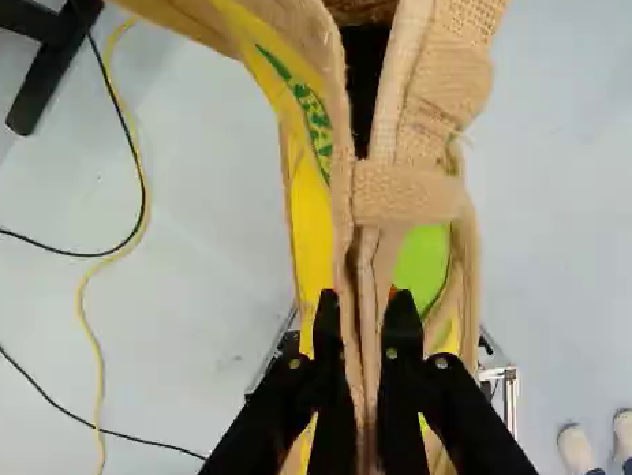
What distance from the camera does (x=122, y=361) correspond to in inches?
55.66

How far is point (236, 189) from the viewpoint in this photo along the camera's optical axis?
1.185 metres

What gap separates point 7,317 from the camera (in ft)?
4.739

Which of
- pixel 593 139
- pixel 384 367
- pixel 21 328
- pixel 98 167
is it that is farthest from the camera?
pixel 21 328

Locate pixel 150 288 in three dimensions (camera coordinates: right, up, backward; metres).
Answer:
(-0.602, -0.187, -1.323)

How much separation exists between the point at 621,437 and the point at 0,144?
8.336 feet

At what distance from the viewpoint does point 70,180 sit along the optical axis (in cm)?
127.3

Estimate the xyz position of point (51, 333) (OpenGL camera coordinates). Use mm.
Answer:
(-1017, -371, -1431)

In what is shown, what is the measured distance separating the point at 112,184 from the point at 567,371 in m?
1.816

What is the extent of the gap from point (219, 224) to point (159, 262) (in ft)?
0.898

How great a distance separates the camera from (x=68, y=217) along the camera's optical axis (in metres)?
1.306

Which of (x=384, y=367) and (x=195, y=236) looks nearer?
(x=384, y=367)

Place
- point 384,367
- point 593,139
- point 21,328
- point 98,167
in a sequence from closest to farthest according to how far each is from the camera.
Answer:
point 384,367 < point 593,139 < point 98,167 < point 21,328

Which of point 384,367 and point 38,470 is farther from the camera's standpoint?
point 38,470

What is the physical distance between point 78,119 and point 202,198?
49.1 cm

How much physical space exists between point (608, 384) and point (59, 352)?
84.65 inches

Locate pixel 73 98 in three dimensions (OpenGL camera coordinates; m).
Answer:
(-0.813, 0.472, -1.201)

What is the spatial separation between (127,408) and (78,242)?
27.48 inches

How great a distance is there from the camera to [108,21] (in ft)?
3.676

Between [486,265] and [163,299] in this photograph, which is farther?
[163,299]

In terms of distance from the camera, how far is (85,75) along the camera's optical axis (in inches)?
46.27

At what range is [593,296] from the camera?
1068mm

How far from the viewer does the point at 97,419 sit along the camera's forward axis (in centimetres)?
149.5
